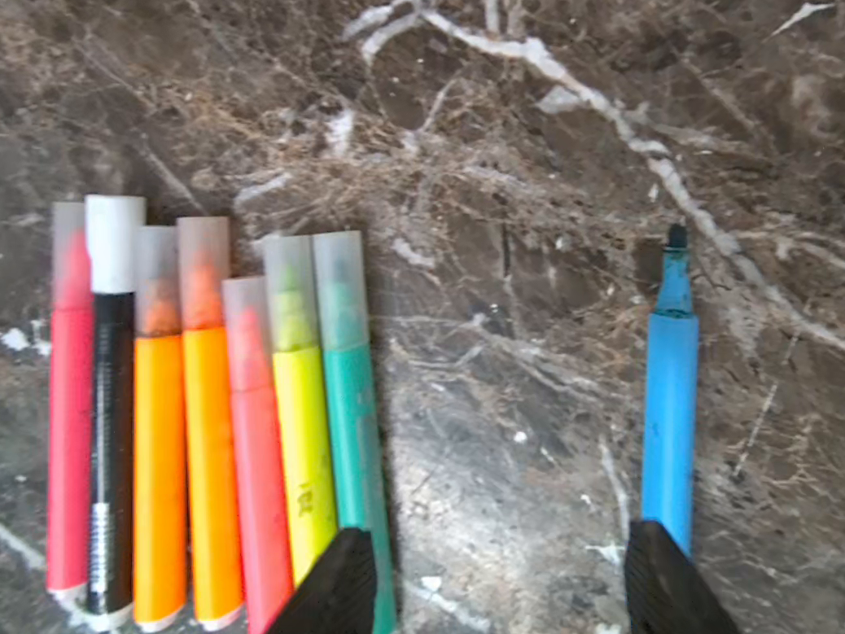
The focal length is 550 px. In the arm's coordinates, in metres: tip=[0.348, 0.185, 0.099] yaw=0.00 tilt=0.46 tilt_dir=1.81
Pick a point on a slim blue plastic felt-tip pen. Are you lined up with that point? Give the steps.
Slim blue plastic felt-tip pen: pixel (672, 325)
Where the gripper would land: (531, 401)
Gap right in the image ≈ 0.043 m
Gap up in the image ≈ 0.027 m
Image right, in the arm's axes = (cos(yaw), sin(yaw)) = (cos(0.00), sin(0.00)) = (1.000, 0.000)
Image up, in the arm's axes = (-sin(yaw), cos(yaw)) = (0.000, 1.000)
Move = gap right · image right + gap up · image up = 0.043 · (1.000, 0.000) + 0.027 · (0.000, 1.000) = (0.043, 0.027) m
New position = tip + move = (0.348, 0.185) + (0.043, 0.027) = (0.391, 0.212) m
Length of the move = √(0.043² + 0.027²) = 0.051 m
Lined up (within 0.02 m)? 0.051 ≥ 0.02, so no
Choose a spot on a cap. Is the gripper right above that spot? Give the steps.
Cap: pixel (112, 224)
Where the gripper would land: (531, 401)
Gap right in the image ≈ -0.143 m
Gap up in the image ≈ 0.054 m
Image right, in the arm's axes = (cos(yaw), sin(yaw)) = (cos(0.00), sin(0.00)) = (1.000, 0.000)
Image up, in the arm's axes = (-sin(yaw), cos(yaw)) = (0.000, 1.000)
Move = gap right · image right + gap up · image up = -0.143 · (1.000, 0.000) + 0.054 · (0.000, 1.000) = (-0.143, 0.054) m
New position = tip + move = (0.348, 0.185) + (-0.143, 0.054) = (0.205, 0.239) m
Length of the move = √((-0.143)² + 0.054²) = 0.153 m
Lined up (within 0.02 m)? 0.153 ≥ 0.02, so no
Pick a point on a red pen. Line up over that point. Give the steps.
Red pen: pixel (69, 295)
Where the gripper would land: (531, 401)
Gap right in the image ≈ -0.161 m
Gap up in the image ≈ 0.030 m
Image right, in the arm's axes = (cos(yaw), sin(yaw)) = (cos(0.00), sin(0.00)) = (1.000, 0.000)
Image up, in the arm's axes = (-sin(yaw), cos(yaw)) = (0.000, 1.000)
Move = gap right · image right + gap up · image up = -0.161 · (1.000, 0.000) + 0.030 · (0.000, 1.000) = (-0.161, 0.030) m
New position = tip + move = (0.348, 0.185) + (-0.161, 0.030) = (0.187, 0.215) m
Length of the move = √((-0.161)² + 0.030²) = 0.164 m
Lined up to begin with (within 0.02 m)? 0.164 ≥ 0.02, so no
